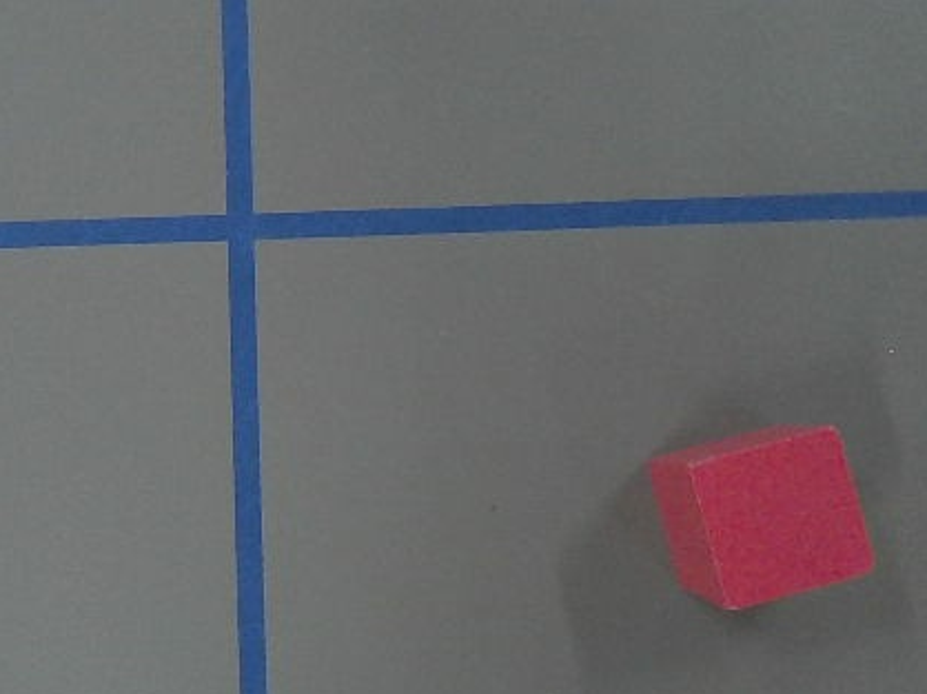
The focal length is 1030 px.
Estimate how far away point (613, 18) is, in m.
0.391
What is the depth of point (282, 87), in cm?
39.3
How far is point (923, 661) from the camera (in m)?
0.382
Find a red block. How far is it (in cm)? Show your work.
Position in the image: (759, 517)
Endpoints: (667, 541), (858, 491)
Size in the image = sqrt((858 - 667)^2 + (541 - 491)^2) = 197 px
Actual size ≈ 6.7 cm
Depth = focal length * actual size / size in the image = 1030 * 6.7 / 197 = 35.0 cm
